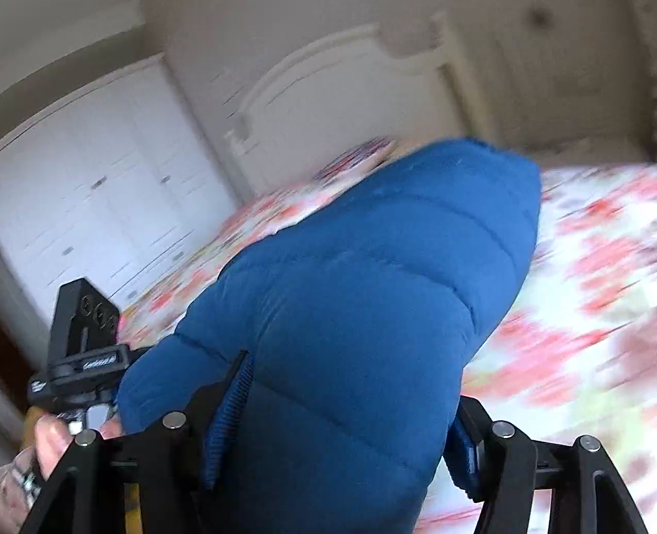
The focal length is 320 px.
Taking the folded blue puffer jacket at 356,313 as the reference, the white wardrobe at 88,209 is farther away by 163 cm.
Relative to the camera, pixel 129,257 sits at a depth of 196 cm.
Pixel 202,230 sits 229 cm from the camera.
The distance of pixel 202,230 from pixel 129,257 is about 60 cm.
